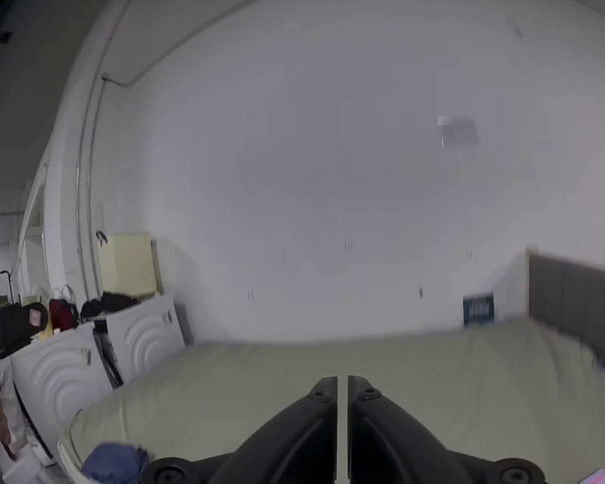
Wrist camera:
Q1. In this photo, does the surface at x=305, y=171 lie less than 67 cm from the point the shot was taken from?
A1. No.

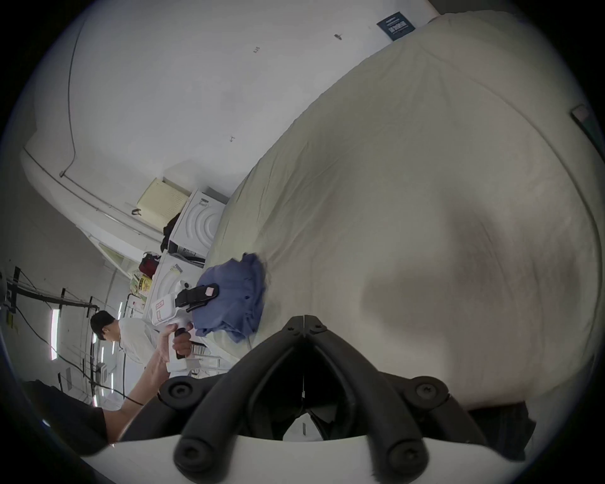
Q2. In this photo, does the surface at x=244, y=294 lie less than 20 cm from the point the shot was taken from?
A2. No.

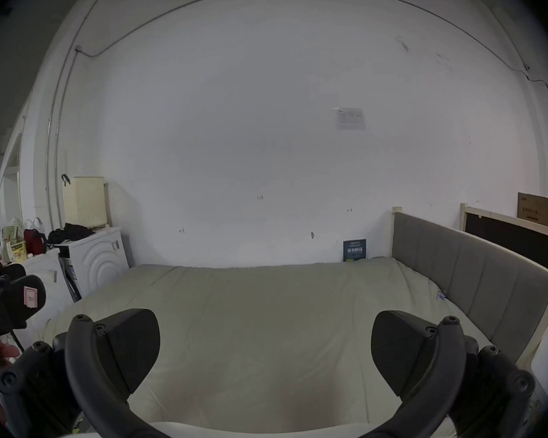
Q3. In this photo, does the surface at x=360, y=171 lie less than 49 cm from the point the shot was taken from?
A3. No.

